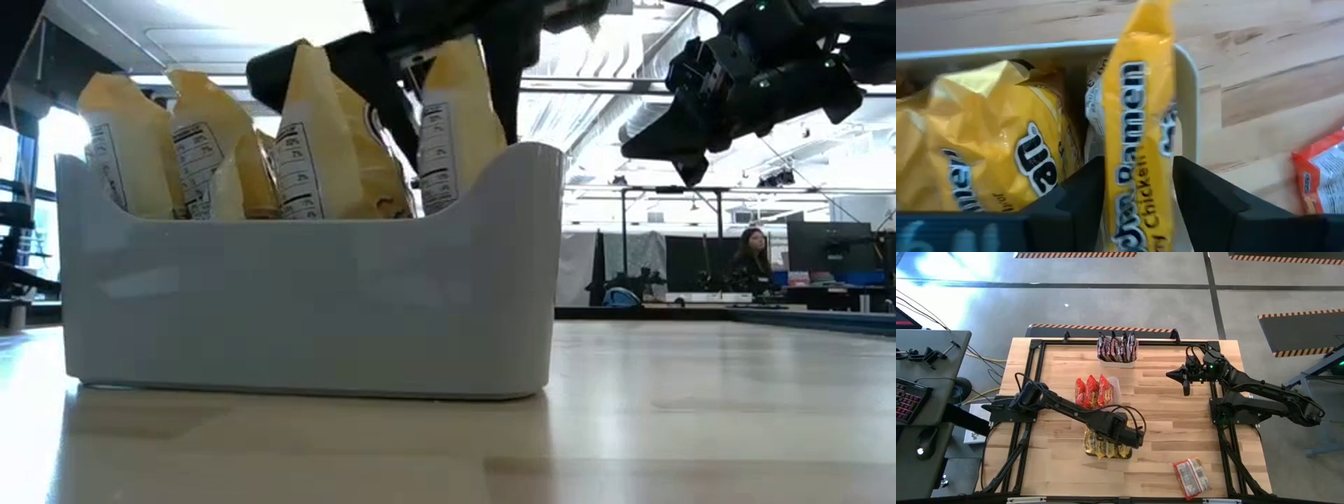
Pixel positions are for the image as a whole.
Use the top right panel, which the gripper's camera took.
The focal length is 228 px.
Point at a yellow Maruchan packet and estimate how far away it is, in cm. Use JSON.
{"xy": [1139, 120], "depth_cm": 7.6}
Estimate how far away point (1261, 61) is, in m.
0.212
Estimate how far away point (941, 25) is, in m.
0.138
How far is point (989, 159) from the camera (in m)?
0.079
